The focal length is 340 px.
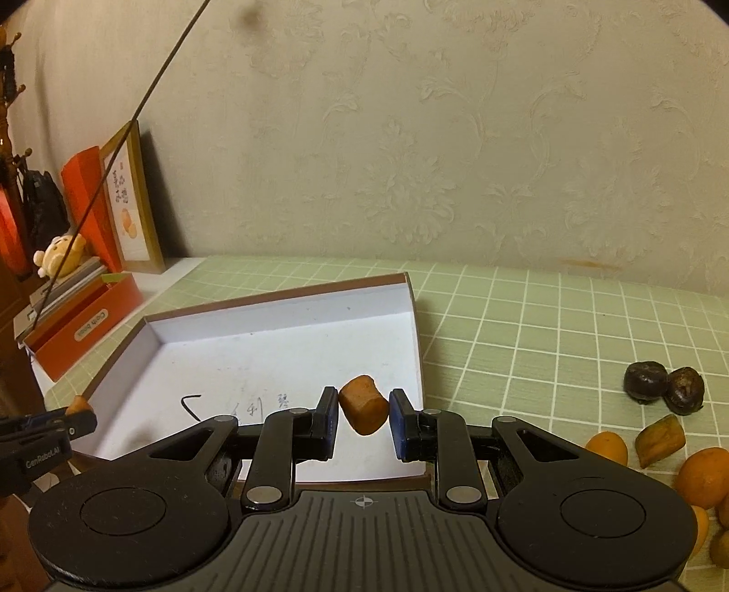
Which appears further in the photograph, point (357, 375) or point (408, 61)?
point (408, 61)

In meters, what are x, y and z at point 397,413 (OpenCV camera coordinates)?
(0.010, 0.032, 0.104)

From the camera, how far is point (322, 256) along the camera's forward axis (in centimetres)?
52.9

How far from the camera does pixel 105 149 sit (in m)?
0.595

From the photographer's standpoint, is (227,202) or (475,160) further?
(227,202)

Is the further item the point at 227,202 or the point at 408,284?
the point at 227,202

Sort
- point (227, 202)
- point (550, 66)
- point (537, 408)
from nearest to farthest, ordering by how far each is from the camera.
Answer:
point (537, 408)
point (550, 66)
point (227, 202)

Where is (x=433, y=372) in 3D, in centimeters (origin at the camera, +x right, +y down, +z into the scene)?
(5.6, 4.8, 27.1)

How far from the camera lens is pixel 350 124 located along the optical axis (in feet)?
1.266

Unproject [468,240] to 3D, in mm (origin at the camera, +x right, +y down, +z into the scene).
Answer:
(130, -91, 407)

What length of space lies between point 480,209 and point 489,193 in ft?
0.075

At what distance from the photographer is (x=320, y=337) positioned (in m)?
0.336

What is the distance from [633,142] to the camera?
241 millimetres

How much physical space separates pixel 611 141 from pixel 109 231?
105.4 centimetres

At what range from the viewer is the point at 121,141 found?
33.8 cm

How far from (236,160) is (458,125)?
35.7cm

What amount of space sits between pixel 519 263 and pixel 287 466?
15.61 inches

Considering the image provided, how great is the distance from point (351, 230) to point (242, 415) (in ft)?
1.007

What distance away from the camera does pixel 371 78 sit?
338 mm

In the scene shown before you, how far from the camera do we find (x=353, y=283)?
13.10 inches

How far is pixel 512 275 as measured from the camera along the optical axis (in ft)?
1.189

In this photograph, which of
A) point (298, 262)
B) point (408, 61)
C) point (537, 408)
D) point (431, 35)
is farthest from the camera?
point (298, 262)

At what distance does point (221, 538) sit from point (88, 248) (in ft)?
3.662
